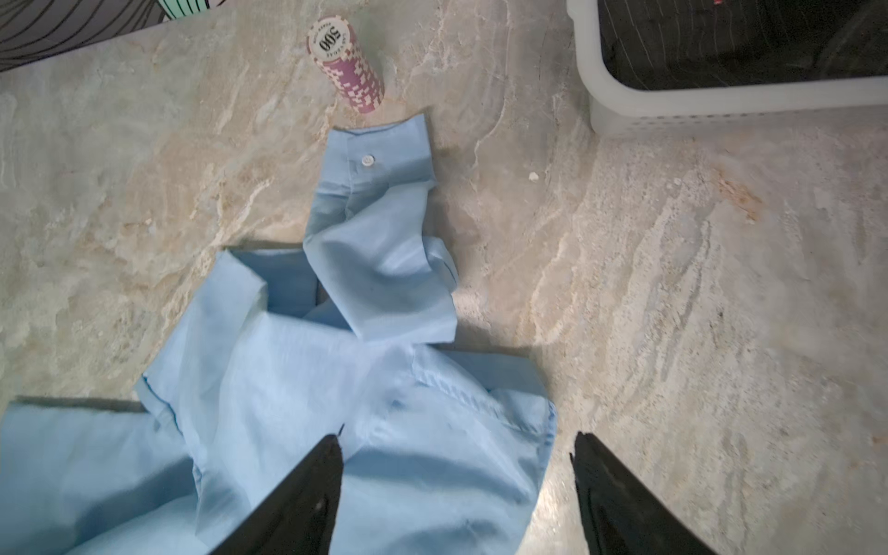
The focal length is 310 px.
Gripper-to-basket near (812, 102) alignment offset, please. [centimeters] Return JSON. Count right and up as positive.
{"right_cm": 19.0, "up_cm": 9.0}

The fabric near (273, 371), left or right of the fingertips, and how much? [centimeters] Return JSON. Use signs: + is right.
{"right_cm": -12.6}

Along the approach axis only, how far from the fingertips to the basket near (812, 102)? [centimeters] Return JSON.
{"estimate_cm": 12.1}

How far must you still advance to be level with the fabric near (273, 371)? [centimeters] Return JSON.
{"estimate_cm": 10.5}

